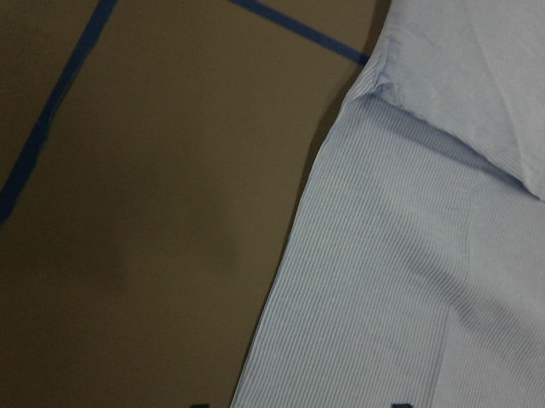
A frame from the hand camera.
How far is pixel <350, 85> from where the picture was taken? Measure in cm.
=> 28.4cm.
Farther one, pixel <538, 59> or pixel <196, 252>?
=> Pixel <538, 59>.
How far is it from pixel <538, 59> over to pixel <468, 63>? Measure in cm.
=> 7.6cm.
What distance separates pixel <171, 219> from pixel <133, 165>? Measure in cm.
=> 4.0cm.
